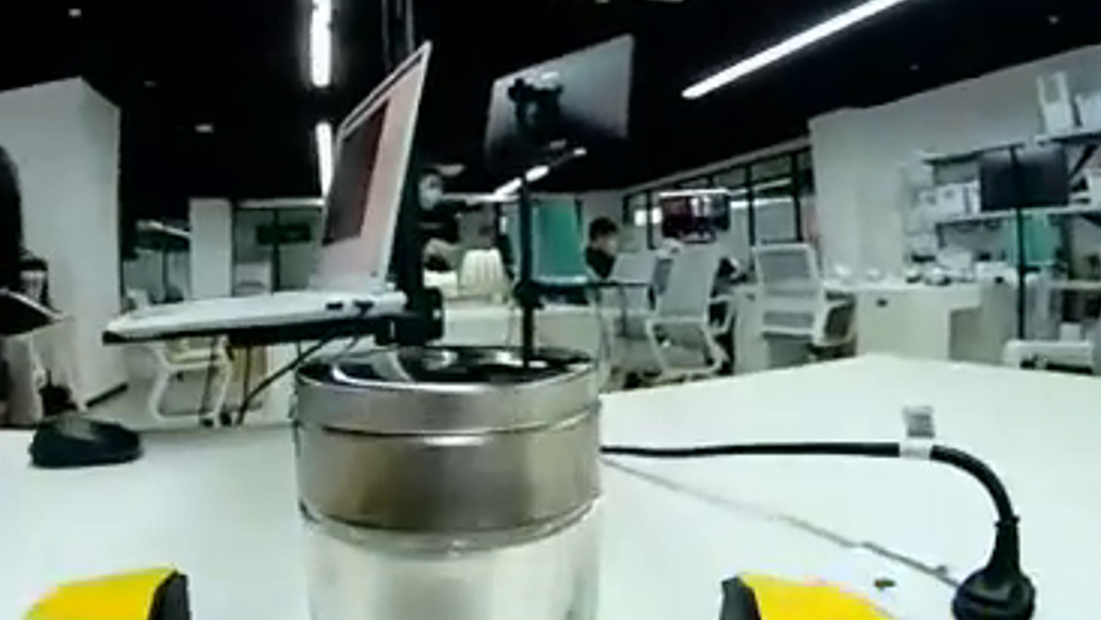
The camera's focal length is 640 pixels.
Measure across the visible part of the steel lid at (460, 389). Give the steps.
True size ≈ 4.8 cm
Endpoints: (299, 395), (600, 385)
Apparent size = sqrt((600 - 299)^2 + (395 - 385)^2) = 301 px
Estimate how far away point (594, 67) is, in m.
1.812
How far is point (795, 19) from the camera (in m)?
3.635
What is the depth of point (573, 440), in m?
0.095
